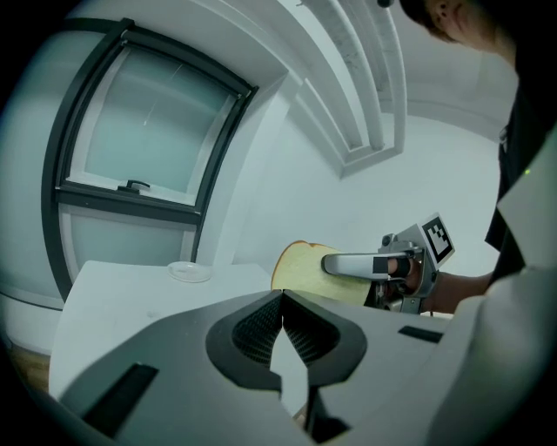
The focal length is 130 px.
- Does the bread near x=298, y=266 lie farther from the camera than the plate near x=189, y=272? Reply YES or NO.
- NO.
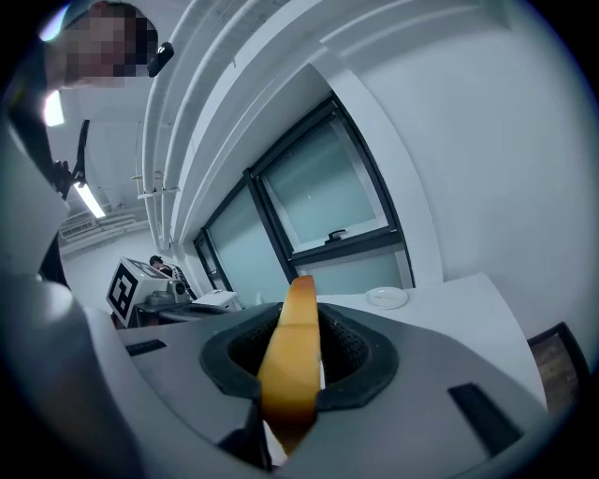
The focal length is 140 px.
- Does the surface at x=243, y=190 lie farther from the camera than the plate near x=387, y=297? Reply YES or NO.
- YES.
